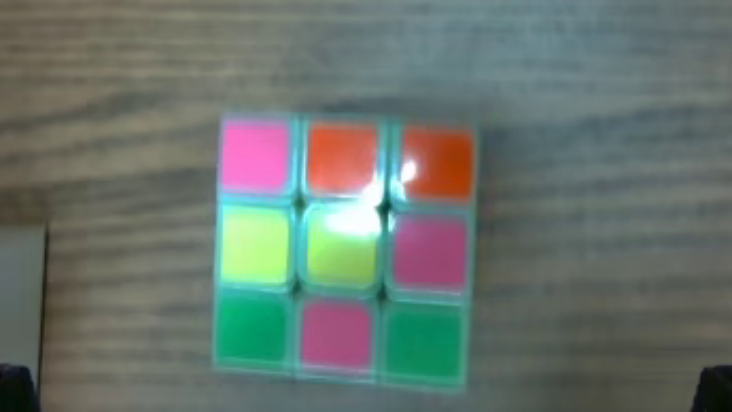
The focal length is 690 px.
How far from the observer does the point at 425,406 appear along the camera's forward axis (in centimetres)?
20.5

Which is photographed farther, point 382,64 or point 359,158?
point 382,64

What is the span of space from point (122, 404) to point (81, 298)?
0.115ft

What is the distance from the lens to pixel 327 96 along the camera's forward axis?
20.0 cm

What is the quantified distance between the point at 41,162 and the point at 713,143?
19.8 centimetres

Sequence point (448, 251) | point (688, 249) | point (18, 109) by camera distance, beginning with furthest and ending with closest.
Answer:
point (18, 109) > point (688, 249) > point (448, 251)

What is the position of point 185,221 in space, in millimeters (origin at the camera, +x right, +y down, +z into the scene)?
(-55, 5, 209)

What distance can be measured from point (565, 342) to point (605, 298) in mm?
17

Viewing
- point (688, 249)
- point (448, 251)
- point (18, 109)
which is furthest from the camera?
point (18, 109)

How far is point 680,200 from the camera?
0.190 metres

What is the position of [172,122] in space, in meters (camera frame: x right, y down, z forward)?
(-0.059, -0.026, 0.206)

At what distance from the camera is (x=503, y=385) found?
0.660 feet

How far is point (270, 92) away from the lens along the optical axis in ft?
0.662

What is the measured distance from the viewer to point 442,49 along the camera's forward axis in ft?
0.639

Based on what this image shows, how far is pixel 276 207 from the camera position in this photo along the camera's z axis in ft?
0.483

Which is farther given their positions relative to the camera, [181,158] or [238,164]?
[181,158]

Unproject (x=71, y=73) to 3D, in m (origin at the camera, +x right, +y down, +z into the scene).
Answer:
(-0.092, -0.041, 0.209)

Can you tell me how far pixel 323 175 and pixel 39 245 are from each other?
116 millimetres

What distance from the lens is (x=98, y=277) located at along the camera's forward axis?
21.4 cm

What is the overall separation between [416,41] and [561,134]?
0.159 feet

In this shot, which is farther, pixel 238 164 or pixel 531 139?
pixel 531 139

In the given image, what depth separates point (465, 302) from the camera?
5.69 inches

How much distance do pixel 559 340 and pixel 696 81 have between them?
0.081m
